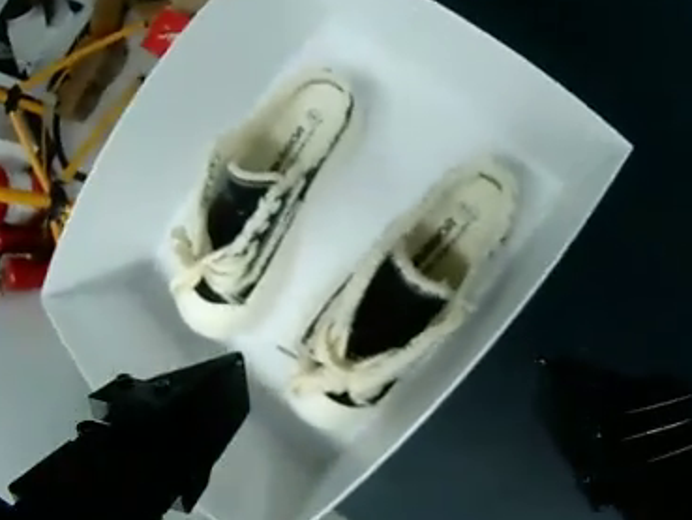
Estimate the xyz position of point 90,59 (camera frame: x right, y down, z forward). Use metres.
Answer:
(-1.194, -0.860, 1.357)

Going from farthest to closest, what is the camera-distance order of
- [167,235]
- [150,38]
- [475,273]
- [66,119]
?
[66,119], [150,38], [167,235], [475,273]

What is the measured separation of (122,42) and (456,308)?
184.5 centimetres

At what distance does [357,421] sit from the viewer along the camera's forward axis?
0.337 meters

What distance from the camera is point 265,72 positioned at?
0.350m

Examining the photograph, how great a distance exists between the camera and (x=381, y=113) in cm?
34.4

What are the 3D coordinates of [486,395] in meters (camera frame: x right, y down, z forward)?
(0.123, 0.124, 0.328)

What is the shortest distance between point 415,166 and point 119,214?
27.9cm

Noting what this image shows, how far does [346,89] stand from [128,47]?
5.483ft

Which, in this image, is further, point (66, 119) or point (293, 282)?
point (66, 119)

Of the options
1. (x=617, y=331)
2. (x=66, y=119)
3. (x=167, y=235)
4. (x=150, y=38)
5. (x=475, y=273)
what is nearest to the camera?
(x=475, y=273)

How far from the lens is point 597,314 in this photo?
30.0 cm

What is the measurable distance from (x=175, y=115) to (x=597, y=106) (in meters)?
0.382

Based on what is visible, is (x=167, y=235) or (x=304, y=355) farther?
(x=167, y=235)

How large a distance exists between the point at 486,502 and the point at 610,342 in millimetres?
199

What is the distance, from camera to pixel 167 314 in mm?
395

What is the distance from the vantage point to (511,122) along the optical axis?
0.894ft

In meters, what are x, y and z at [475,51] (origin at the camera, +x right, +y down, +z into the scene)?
(0.080, -0.132, 0.217)

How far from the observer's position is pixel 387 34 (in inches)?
11.63

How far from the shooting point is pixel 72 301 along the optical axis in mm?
323

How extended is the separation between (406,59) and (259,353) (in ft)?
1.024

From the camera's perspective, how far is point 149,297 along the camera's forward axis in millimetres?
394

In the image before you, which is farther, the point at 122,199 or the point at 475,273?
the point at 122,199
